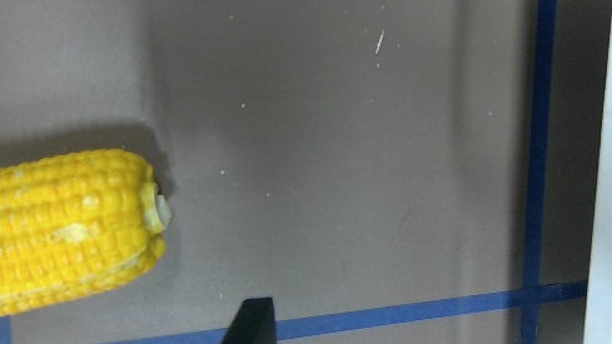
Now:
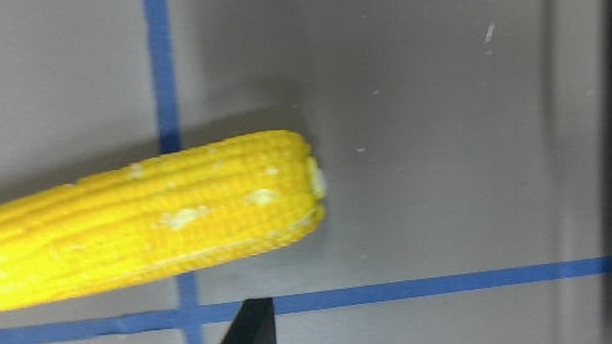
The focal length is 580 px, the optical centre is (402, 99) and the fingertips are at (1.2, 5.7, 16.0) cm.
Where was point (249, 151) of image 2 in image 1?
[64, 176]
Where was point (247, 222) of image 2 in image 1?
[53, 263]
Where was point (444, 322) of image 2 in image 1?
out of view
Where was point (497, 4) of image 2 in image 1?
[389, 10]
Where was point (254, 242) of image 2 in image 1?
[64, 287]
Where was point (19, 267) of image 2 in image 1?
out of view
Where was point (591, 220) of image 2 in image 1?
[484, 253]
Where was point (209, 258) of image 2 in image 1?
[6, 306]
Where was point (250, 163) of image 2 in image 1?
[64, 190]
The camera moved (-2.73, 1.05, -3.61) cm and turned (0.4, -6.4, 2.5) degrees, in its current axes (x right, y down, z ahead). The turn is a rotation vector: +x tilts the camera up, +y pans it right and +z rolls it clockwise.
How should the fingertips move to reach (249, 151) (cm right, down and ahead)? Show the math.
Match in image 1: (64, 176)
Lens distortion: small
Without the rotation = (64, 176) rotated by (-0.4, 6.4, -2.5) degrees = (149, 188)
Parallax in x = 149 - 249 = -100 px
Pixels from centre = 149 - 402 = -253 px
Depth = (focal length * move right - pixels from centre * move ahead) / parallax = (580 * (-2.73) - (-253) * (-3.61)) / (-100) = (-1583.4 - 913.33) / (-100) = -2496.73 / (-100) = 25.0 cm
Right of the camera = (x - centre x) * depth / focal length = (249 - 402) * 25.0 / 580 = -6.6 cm
Down from the camera = (y - centre y) * depth / focal length = (151 - 99) * 25.0 / 580 = 2.2 cm
From the fingertips = (right, down, depth) - fingertips = (-6.6, 2.2, 25.0) - (1.2, 5.7, 16.0) = (-7.8, -3.5, 9.0) cm
Between the fingers? no
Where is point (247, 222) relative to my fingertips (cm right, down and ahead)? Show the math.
Match in image 1: (53, 263)
Lens distortion: small
Without the rotation = (53, 263) rotated by (-0.4, 6.4, -2.5) degrees = (142, 271)
Parallax in x = 142 - 247 = -105 px
Pixels from centre = 142 - 402 = -260 px
Depth = (focal length * move right - pixels from centre * move ahead) / parallax = (580 * (-2.73) - (-260) * (-3.61)) / (-105) = (-1583.4 - 938.6) / (-105) = -2522 / (-105) = 24.0 cm
Right of the camera = (x - centre x) * depth / focal length = (247 - 402) * 24.0 / 580 = -6.4 cm
Down from the camera = (y - centre y) * depth / focal length = (222 - 99) * 24.0 / 580 = 5.1 cm
From the fingertips = (right, down, depth) - fingertips = (-6.4, 5.1, 24.0) - (1.2, 5.7, 16.0) = (-7.6, -0.6, 8.0) cm
Between the fingers? no
